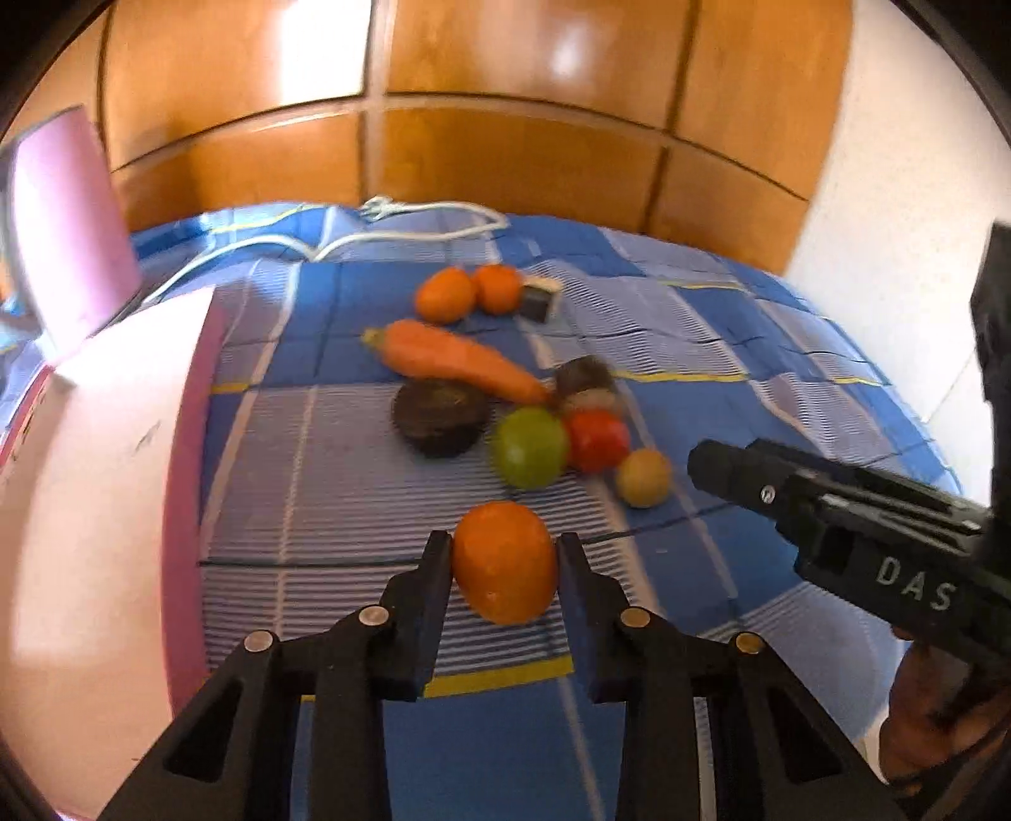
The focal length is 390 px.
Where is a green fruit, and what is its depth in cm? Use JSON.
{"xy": [529, 446], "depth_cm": 15.0}
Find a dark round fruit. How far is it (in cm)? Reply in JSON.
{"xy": [440, 418], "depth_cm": 16.2}
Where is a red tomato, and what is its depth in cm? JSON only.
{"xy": [596, 439], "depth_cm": 16.3}
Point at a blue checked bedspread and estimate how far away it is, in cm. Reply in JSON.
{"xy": [727, 353], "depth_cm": 27.8}
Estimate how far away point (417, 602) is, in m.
0.084
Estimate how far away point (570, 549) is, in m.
0.107
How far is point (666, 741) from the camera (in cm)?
4.3
